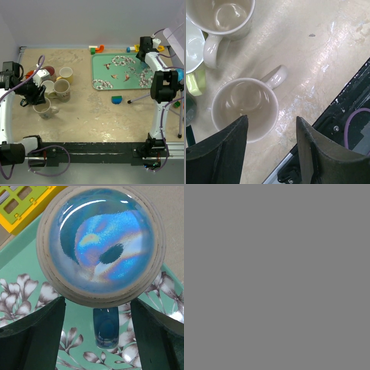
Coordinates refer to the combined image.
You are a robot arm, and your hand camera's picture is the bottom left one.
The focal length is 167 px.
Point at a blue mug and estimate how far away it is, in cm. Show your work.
Location: (102, 243)
Edge pixels: (39, 223), (148, 286)
Apparent span = √((148 − 39)² + (286 − 223)²) = 126 px
True span ≈ 7.9 cm
Distance from the camera = focal length × true span / apparent span = 167 × 7.9 / 126 = 10.5 cm
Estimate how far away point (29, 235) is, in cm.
21.1
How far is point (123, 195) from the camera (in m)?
0.095
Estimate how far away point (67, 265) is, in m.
0.098
